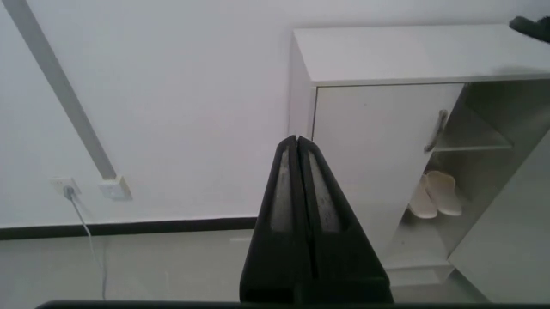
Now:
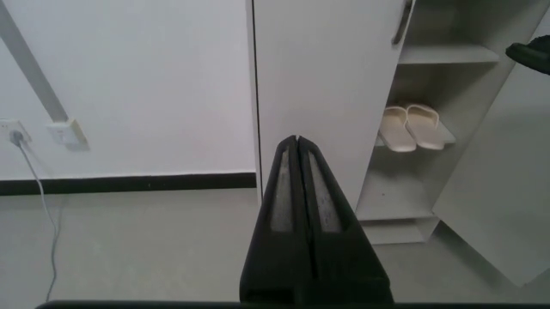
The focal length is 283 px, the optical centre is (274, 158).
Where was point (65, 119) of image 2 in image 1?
[114, 177]
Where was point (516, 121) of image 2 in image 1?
[529, 204]
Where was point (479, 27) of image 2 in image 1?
[496, 113]
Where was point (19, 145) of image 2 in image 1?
[71, 198]
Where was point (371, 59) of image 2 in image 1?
[408, 163]
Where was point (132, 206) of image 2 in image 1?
[171, 248]
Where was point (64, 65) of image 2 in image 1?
[118, 136]
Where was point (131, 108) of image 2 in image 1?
[175, 167]
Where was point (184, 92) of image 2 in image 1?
[224, 154]
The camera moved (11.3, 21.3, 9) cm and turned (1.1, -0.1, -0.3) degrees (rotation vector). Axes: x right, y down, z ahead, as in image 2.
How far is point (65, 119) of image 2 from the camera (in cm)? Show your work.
Same point in image 1: (114, 177)
Lens distortion: small
With the camera's turn undone = (114, 177) rotated by (-1.1, 0.1, 0.3) degrees = (114, 182)
Parallax in y = 182 - 119 = 63 px
Pixels from centre = 182 - 158 = 24 px
Depth = (focal length · move down - pixels from centre · move ahead) / parallax = (283 · 21.3 - 24 · 9) / 63 = (6027.9 - 216) / 63 = 5811.9 / 63 = 92.3 cm
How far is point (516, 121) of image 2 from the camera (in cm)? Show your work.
Same point in image 1: (529, 204)
Lens distortion: small
With the camera's turn undone = (529, 204) rotated by (-1.1, 0.1, 0.3) degrees = (530, 211)
Parallax in y = 211 - 121 = 90 px
Pixels from centre = 211 - 158 = 53 px
Depth = (focal length · move down - pixels from centre · move ahead) / parallax = (283 · 21.3 - 53 · 9) / 90 = (6027.9 - 477) / 90 = 5550.9 / 90 = 61.7 cm
